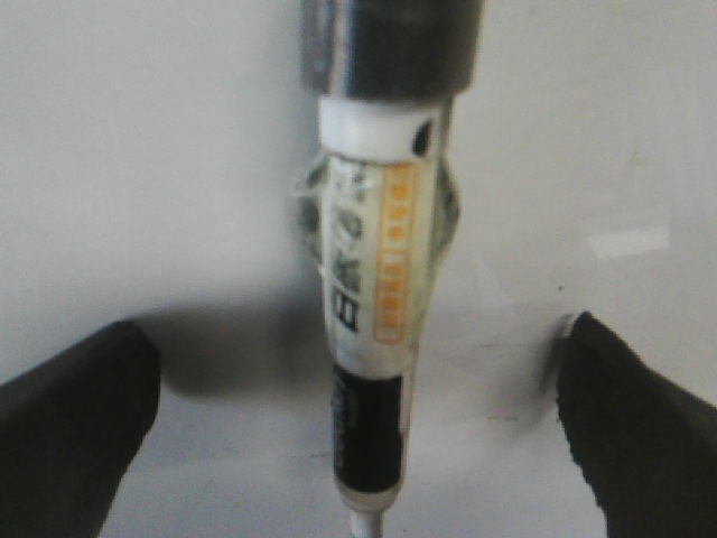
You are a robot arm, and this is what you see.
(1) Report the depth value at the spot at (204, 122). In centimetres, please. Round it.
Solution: 10
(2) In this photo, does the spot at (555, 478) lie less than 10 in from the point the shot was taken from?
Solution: Yes.
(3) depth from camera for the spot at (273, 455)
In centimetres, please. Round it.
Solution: 15
